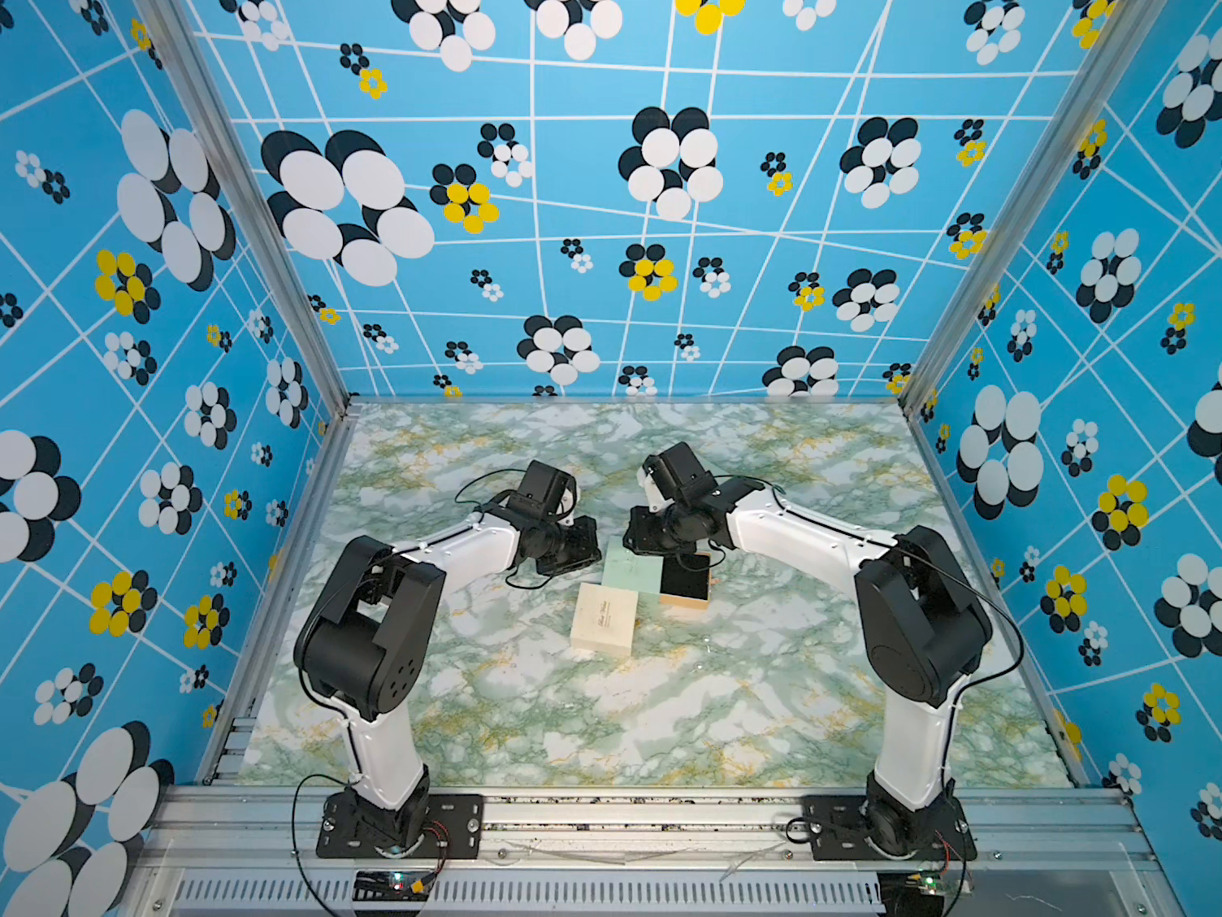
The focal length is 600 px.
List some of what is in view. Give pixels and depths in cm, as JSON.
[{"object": "cream drawer jewelry box", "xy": [603, 618], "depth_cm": 89.4}, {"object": "aluminium front rail frame", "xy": [233, 850], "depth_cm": 74.2}]
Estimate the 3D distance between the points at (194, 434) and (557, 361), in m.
0.631
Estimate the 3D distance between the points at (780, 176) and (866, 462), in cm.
53.6
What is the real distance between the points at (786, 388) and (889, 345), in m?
0.204
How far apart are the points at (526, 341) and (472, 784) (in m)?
0.756
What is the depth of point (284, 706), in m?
0.854
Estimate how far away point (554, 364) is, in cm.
121.3
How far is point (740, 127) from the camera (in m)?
0.870
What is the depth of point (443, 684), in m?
0.872
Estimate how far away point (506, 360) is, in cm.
120.1
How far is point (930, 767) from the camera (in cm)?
59.7
